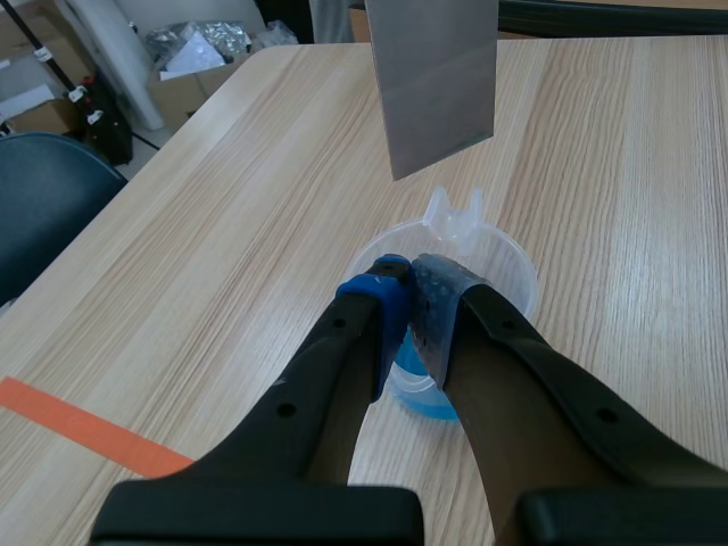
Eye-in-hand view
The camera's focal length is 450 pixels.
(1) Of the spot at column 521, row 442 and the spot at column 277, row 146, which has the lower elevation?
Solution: spot at column 277, row 146
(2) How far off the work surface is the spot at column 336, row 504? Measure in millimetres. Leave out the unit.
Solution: 207
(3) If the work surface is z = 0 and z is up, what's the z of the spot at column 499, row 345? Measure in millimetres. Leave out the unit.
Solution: 176
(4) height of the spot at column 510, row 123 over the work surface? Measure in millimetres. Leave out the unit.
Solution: 0
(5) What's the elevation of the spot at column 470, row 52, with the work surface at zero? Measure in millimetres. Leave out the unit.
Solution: 185
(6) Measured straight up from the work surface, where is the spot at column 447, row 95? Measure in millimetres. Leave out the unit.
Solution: 174
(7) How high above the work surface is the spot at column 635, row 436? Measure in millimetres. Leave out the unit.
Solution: 187
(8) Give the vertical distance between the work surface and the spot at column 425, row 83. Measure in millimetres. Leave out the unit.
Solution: 181
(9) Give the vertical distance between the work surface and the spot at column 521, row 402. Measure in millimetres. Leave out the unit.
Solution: 175
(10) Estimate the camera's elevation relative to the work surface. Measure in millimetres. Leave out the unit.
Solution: 257
